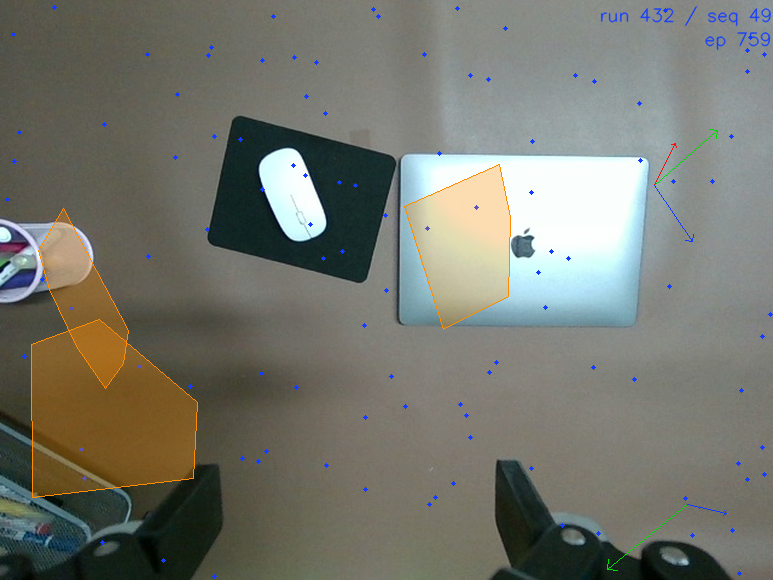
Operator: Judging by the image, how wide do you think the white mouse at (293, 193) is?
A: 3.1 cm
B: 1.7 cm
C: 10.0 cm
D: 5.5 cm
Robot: D
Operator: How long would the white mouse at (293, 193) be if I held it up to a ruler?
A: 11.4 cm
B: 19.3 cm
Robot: A
